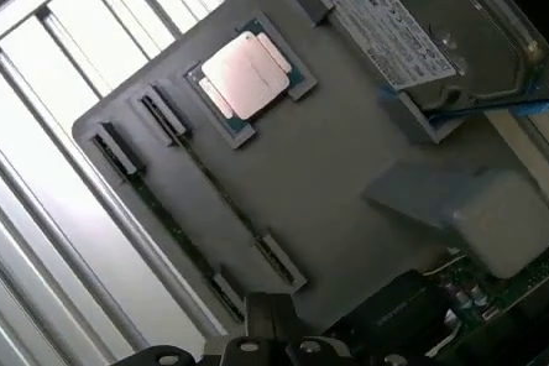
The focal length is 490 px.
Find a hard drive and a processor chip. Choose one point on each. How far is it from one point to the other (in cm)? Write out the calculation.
Hard drive: pixel (449, 41), depth ≈ 19.3 cm
Processor chip: pixel (249, 69), depth ≈ 28.8 cm
Offset across the image ≈ 7.6 cm
Depth offset = 28.8 - 19.3 = 9.5 cm
Total distance = √(offset across the image² + depth offset²) = √(7.6² + 9.5²) = 12.2 cm
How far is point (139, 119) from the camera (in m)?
0.301
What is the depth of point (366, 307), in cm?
26.9
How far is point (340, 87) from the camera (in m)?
0.301
